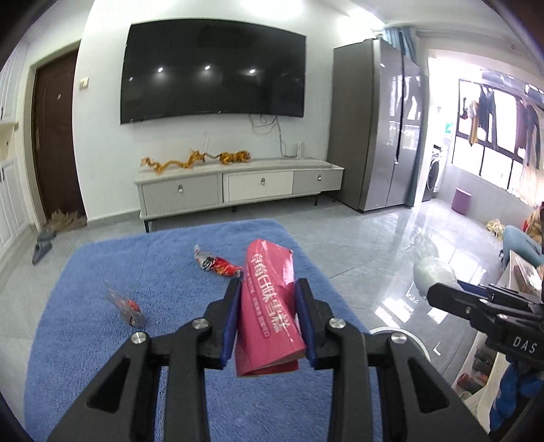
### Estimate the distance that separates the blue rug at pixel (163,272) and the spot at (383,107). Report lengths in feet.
Best guess: 6.3 feet.

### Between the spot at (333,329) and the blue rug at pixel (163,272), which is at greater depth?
The blue rug at pixel (163,272) is further.

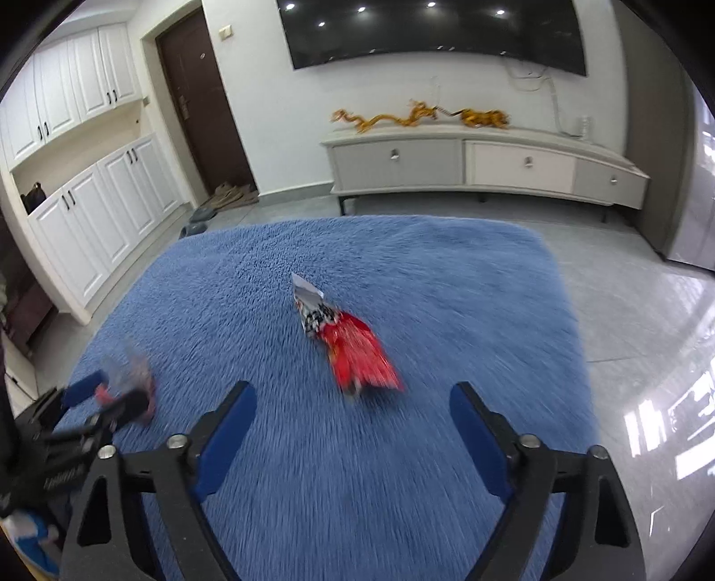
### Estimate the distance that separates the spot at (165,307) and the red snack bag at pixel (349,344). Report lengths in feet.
Best guess: 0.8 feet.

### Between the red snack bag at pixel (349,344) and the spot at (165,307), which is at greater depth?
The spot at (165,307) is further.

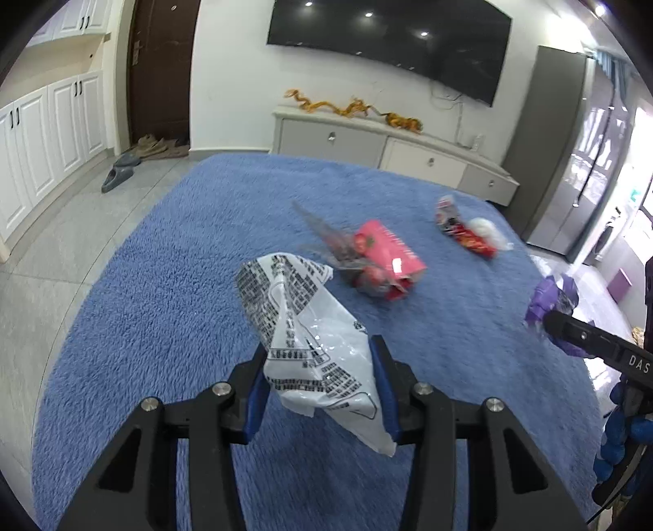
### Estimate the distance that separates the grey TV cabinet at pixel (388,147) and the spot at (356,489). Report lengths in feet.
Best guess: 4.9 feet.

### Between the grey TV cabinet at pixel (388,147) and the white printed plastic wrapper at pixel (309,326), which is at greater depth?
The grey TV cabinet is further.

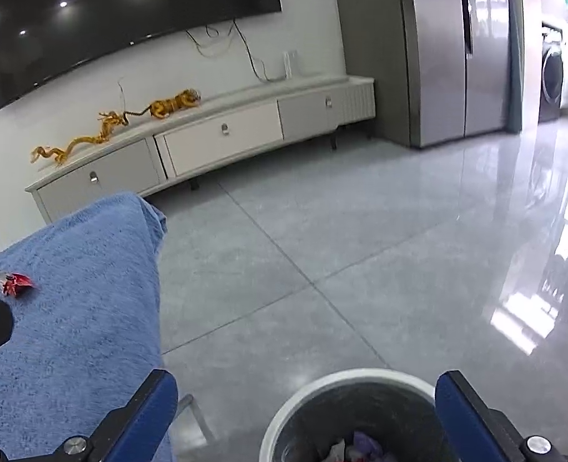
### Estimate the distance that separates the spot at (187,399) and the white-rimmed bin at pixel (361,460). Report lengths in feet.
Best guess: 1.4 feet.

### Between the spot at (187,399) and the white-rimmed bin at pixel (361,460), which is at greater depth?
The spot at (187,399) is further.

